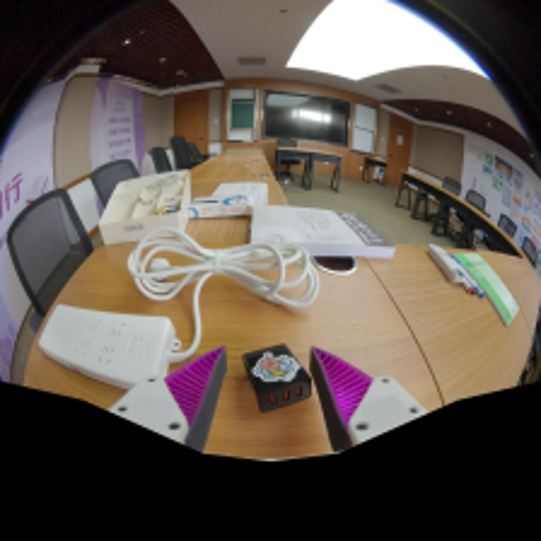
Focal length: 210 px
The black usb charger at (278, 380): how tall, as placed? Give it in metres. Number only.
0.038
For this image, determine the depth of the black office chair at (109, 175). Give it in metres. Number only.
0.885
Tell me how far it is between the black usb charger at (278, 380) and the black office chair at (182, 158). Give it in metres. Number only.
2.512
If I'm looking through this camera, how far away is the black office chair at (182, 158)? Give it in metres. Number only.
2.008
